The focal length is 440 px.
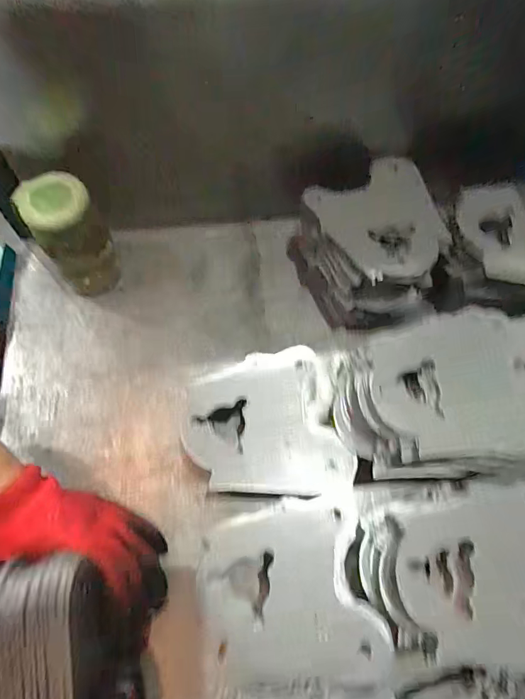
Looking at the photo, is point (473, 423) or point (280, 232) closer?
point (473, 423)

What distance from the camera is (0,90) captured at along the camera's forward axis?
0.398 metres

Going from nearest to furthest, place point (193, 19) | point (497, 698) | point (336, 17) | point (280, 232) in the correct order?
point (497, 698), point (193, 19), point (336, 17), point (280, 232)

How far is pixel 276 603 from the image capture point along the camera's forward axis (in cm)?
35.3

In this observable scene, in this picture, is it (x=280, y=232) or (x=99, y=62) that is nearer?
(x=99, y=62)

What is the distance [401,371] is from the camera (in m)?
0.383

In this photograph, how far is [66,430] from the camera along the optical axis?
45.5 cm

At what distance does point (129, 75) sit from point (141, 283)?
0.677ft

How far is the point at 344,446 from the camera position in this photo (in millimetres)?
395

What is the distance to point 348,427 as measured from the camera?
399 mm

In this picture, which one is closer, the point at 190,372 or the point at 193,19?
the point at 193,19

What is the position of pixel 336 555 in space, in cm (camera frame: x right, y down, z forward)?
(6.0, 16.9, 36.3)

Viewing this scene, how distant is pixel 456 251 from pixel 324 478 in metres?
0.263

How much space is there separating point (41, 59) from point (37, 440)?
1.155 ft

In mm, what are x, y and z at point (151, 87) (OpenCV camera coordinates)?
(-109, -258, 436)

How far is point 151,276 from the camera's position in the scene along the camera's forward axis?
20.38 inches

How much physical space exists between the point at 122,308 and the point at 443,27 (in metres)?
0.451

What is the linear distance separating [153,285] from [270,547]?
0.309 metres

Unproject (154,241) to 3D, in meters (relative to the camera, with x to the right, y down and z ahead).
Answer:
(-0.133, -0.132, 0.543)

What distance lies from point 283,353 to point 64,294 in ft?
0.874

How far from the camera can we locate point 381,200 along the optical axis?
0.461m

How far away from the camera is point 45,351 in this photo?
493 millimetres

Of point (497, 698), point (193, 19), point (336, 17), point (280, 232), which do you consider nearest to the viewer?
point (497, 698)
